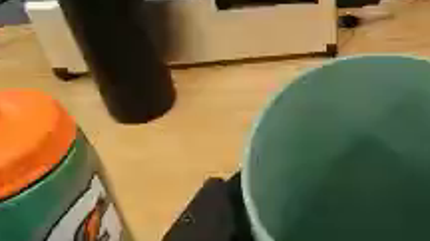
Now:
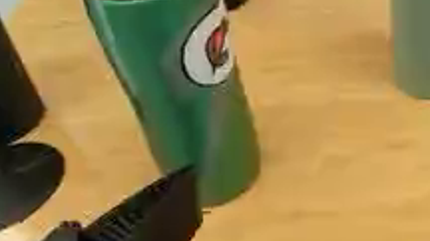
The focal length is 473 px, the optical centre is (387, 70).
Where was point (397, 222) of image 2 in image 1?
out of view
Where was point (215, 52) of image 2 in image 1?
out of view
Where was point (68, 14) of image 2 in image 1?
out of view
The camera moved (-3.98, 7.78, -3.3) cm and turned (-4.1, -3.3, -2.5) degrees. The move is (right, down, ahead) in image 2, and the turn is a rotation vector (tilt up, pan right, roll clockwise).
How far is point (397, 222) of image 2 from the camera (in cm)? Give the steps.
Match in image 1: out of view, so can't triangulate
Depth ≈ 36.4 cm
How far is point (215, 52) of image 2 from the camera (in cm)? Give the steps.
Match in image 1: out of view, so can't triangulate
Depth ≈ 30.2 cm
